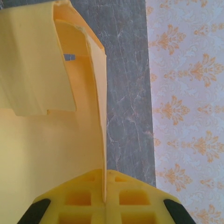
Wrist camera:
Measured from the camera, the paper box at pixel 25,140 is 13 centimetres away.
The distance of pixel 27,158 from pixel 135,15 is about 31 centimetres.
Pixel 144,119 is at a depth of 35 centimetres.
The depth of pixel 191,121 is 36 centimetres.
